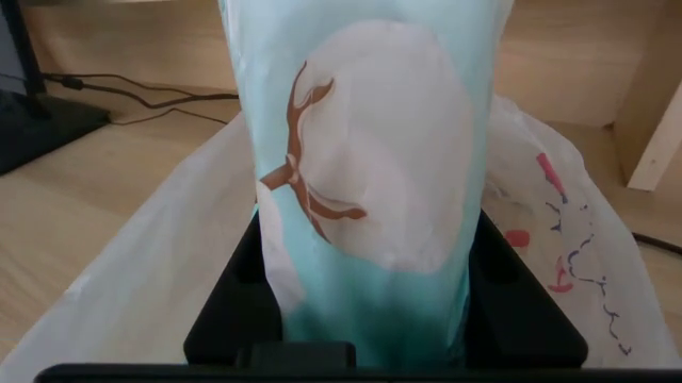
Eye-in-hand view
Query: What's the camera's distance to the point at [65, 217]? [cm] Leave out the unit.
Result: 35.5
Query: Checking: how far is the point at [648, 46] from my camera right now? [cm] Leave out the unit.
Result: 29.9
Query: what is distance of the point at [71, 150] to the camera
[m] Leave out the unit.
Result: 0.474
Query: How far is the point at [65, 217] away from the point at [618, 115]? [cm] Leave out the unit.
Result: 57.7
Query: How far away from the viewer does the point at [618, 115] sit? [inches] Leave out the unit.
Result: 13.8
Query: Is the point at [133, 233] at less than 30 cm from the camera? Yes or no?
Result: Yes
